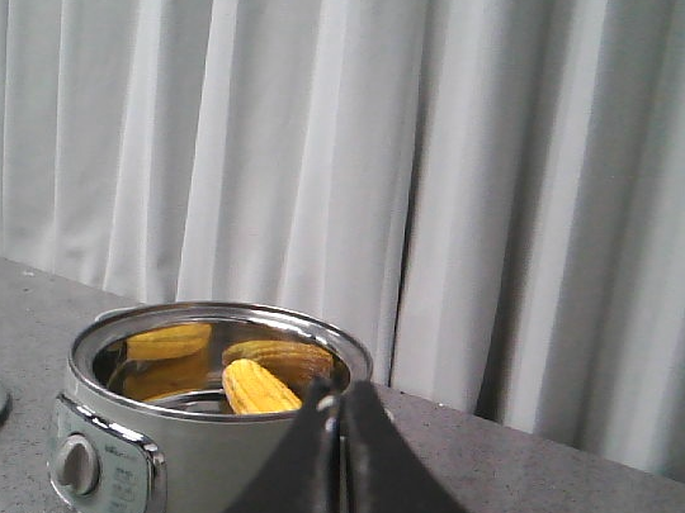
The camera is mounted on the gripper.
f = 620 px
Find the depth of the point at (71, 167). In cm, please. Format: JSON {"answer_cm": 104.7}
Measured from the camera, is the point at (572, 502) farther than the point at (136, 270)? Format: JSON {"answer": false}
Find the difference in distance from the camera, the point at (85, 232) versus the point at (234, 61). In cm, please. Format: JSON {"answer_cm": 24.0}
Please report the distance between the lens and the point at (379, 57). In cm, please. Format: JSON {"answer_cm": 73.5}
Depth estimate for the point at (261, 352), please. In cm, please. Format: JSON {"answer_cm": 60.6}
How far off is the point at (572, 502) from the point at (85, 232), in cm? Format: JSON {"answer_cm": 86.1}
